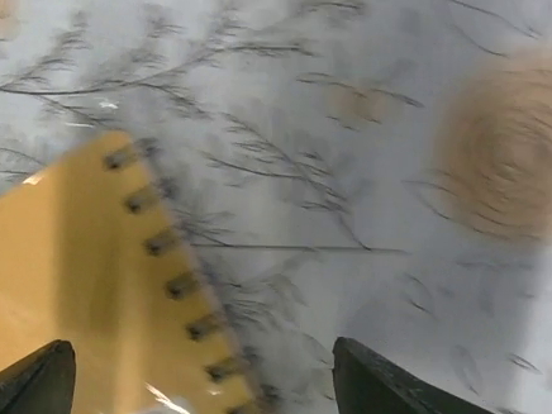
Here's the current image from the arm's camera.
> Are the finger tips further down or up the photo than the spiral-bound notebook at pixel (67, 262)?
The finger tips are further down in the photo.
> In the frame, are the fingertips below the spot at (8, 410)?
No.
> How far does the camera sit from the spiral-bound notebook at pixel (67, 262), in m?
It's 0.159 meters away.
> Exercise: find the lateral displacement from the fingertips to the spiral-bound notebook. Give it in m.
0.039 meters left to line up with the spiral-bound notebook.
